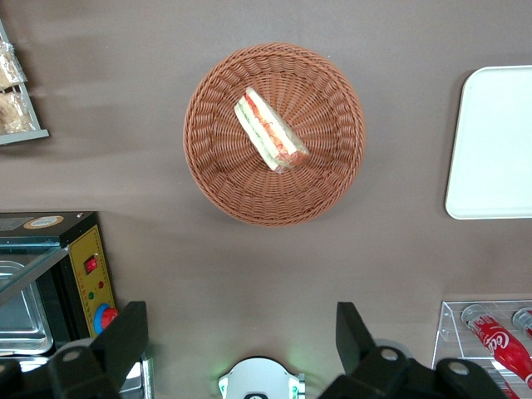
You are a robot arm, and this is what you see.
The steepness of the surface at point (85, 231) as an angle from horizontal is 87 deg.
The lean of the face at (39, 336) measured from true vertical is 80 deg.
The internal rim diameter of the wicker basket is 10.8 in.
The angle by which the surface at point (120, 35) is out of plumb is 90 deg.
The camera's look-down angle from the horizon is 72 deg.
